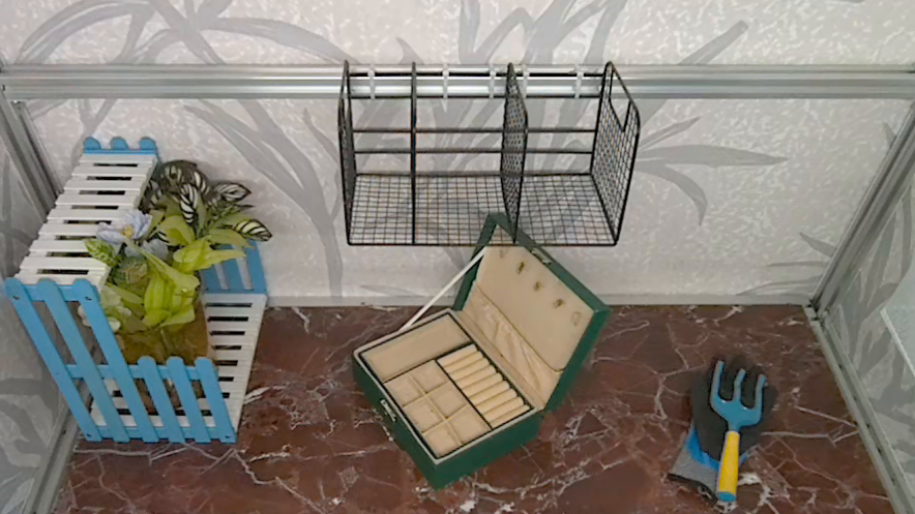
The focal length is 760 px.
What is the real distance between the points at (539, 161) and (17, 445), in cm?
82.6
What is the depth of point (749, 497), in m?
1.002
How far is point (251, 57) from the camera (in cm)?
96.2
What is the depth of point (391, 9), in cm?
91.8
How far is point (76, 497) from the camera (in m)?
1.007
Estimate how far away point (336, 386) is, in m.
1.128
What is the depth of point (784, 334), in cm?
119.6
